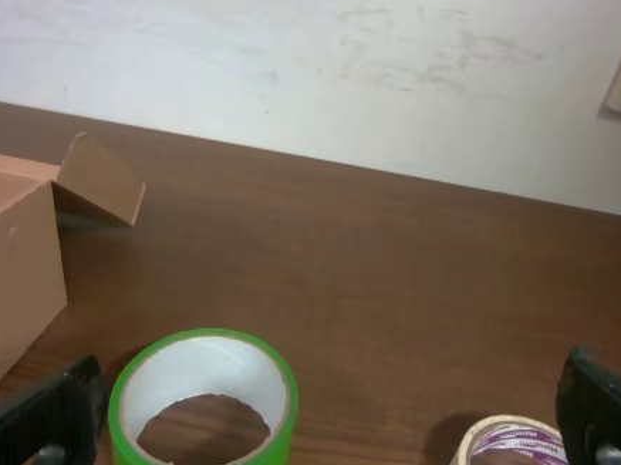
Would a leftward swipe starting at the pale tape roll at (522, 435), as seen by the camera, head toward the green tape roll at (220, 361)?
=> Yes
If you tore the picture into two strips with a vertical tear separating the pale tape roll at (522, 435) from the green tape roll at (220, 361), which strip would the pale tape roll at (522, 435) be on, the right or left strip?
=> Right
